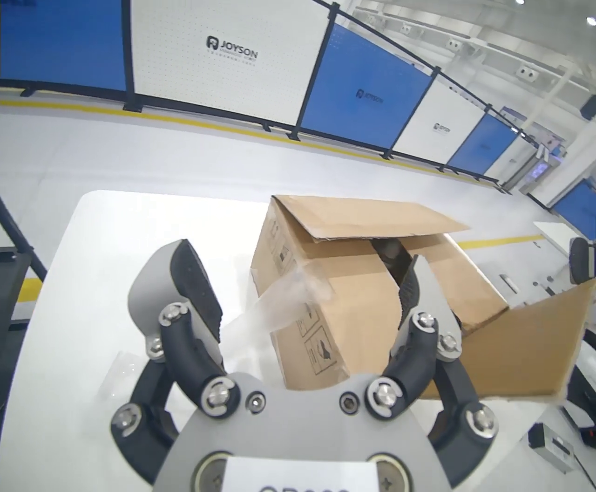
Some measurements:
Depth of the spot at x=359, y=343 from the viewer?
I'd say 19.2 cm.
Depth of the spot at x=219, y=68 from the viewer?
I'd say 180.7 cm.
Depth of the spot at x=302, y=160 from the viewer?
I'd say 222.9 cm.
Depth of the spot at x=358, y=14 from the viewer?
I'd say 514.7 cm.
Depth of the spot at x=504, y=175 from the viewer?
I'd say 441.4 cm.
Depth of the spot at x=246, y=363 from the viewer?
I'd say 29.6 cm.
